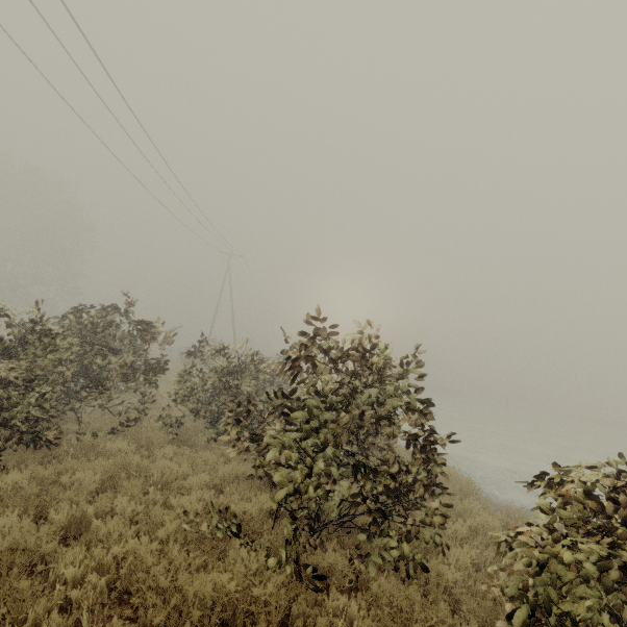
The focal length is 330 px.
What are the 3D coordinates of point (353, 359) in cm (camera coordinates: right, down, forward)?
(60, 71, 495)

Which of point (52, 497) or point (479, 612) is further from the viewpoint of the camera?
point (52, 497)

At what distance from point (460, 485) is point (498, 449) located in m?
12.7

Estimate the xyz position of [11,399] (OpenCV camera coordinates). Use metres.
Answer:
(-5.13, 1.48, 5.72)

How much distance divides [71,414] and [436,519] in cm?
1046

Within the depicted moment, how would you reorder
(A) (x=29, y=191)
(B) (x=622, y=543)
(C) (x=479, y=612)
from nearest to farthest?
(B) (x=622, y=543) < (C) (x=479, y=612) < (A) (x=29, y=191)

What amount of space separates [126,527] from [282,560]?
2.47 meters

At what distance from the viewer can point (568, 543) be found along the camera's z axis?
8.99ft

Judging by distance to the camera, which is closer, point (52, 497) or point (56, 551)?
point (56, 551)

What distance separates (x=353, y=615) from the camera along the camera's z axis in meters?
4.05

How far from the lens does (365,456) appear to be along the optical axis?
4764 mm

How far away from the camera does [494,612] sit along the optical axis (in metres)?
4.24

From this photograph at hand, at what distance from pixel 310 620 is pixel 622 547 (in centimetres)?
320

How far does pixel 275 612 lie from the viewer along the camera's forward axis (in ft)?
12.8

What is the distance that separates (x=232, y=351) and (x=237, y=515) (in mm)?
4392

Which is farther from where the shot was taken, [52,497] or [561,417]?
[561,417]

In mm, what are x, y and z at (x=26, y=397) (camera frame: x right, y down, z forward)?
(-5135, 1523, 6017)

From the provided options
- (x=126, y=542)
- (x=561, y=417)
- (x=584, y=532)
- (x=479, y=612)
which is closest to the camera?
(x=584, y=532)

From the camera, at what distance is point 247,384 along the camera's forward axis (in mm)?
9022

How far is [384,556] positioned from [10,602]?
418 cm
